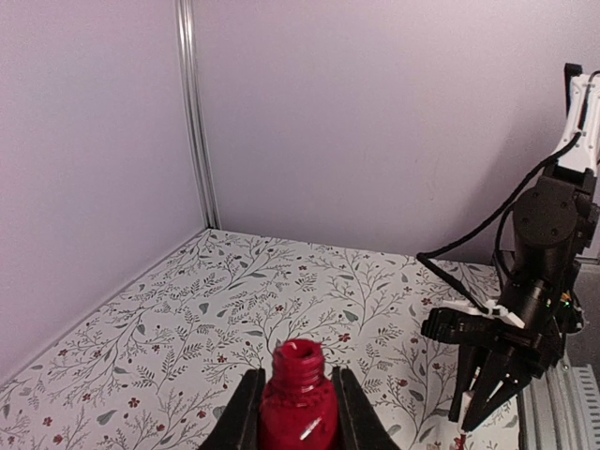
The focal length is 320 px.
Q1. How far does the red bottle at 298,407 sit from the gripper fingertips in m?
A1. 0.030

